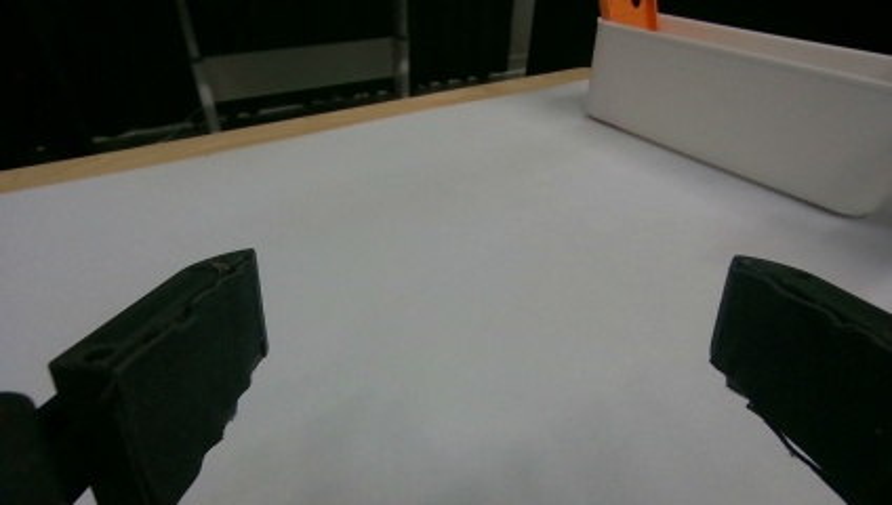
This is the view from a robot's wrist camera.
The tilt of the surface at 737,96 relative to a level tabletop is 87°.
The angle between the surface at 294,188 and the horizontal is 0°.
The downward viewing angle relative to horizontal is 37°.
